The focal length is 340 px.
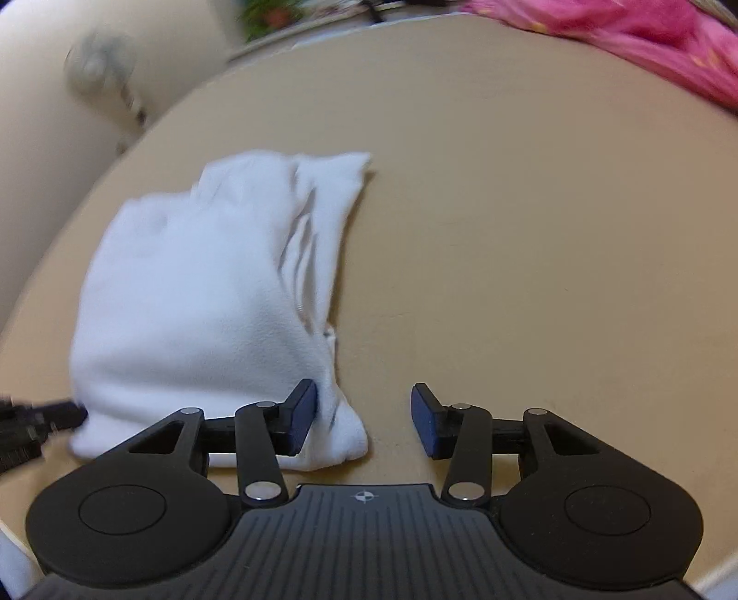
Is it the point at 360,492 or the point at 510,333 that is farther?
the point at 510,333

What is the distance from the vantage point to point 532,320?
19.2 cm

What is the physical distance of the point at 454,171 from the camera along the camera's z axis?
0.293 meters

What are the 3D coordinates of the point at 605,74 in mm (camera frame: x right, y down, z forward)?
(446, -446, 413)

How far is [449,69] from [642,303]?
528 millimetres

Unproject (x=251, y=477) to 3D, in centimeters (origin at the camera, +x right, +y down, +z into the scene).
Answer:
(-2.4, 3.5, 6.4)

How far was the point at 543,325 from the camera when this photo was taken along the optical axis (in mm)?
188

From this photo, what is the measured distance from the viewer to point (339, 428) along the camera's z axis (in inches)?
5.90

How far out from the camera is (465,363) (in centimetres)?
18.9

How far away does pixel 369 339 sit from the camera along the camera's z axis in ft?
0.707

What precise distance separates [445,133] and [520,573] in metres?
0.390

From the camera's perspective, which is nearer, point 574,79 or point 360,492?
point 360,492

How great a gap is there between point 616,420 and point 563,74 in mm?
586

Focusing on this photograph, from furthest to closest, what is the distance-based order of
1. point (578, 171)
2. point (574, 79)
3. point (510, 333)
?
point (574, 79)
point (578, 171)
point (510, 333)

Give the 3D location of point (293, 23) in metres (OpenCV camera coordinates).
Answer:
(-0.461, -1.777, 1.539)

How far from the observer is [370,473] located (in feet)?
0.540

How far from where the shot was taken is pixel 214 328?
172 mm

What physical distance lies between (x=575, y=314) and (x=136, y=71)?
2.346m

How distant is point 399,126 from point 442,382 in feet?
1.057

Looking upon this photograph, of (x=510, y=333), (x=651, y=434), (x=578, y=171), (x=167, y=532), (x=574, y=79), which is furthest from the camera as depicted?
(x=574, y=79)

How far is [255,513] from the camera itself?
51mm

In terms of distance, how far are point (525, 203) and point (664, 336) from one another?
0.497 feet

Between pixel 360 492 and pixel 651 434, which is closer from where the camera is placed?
pixel 360 492
